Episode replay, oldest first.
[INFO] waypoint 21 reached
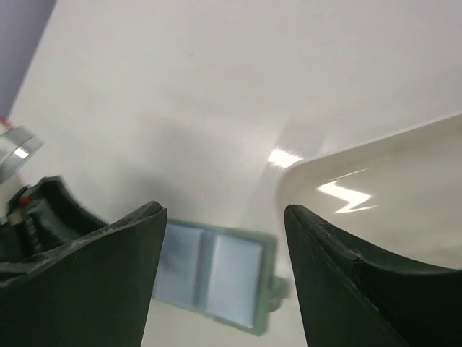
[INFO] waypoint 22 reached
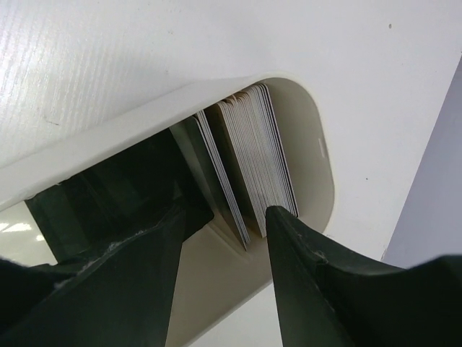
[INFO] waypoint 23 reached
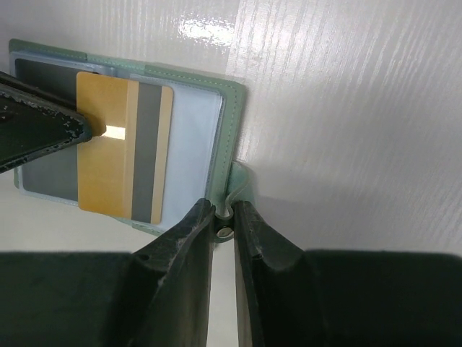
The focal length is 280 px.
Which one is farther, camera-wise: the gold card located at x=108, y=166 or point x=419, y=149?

the gold card located at x=108, y=166

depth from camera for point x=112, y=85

approx. 157 millimetres

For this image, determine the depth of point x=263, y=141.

approx. 154 millimetres

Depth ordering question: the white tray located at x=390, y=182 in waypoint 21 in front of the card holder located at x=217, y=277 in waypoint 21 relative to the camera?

yes

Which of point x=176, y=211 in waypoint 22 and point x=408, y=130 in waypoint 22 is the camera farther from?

point x=408, y=130 in waypoint 22

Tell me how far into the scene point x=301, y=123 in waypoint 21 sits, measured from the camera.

approx. 316 millimetres

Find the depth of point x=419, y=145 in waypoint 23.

approx. 133 millimetres

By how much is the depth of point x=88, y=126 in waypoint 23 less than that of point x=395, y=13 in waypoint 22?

99 millimetres

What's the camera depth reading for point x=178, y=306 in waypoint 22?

approx. 148 millimetres

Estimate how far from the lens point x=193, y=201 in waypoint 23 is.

approx. 169 millimetres

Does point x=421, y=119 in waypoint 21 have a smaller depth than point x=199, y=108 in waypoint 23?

no

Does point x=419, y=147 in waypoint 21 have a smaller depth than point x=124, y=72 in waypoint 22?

no

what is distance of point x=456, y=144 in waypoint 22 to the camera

approx. 342 millimetres

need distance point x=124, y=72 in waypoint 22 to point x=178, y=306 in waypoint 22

approx. 134 millimetres

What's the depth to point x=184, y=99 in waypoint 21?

approx. 388 millimetres

